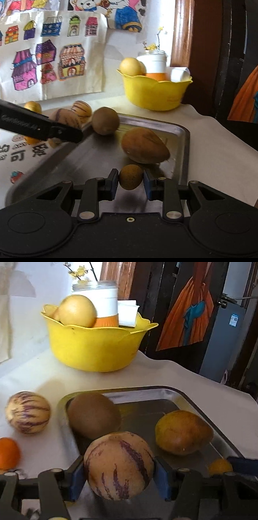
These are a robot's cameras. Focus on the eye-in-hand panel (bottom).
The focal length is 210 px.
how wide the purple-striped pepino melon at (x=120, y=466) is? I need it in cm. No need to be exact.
4
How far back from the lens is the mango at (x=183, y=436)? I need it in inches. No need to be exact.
9
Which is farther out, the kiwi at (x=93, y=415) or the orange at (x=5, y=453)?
kiwi
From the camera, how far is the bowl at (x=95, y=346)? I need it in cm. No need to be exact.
32
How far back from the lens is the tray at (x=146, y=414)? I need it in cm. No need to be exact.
30
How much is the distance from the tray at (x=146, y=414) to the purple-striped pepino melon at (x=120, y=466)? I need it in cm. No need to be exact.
19
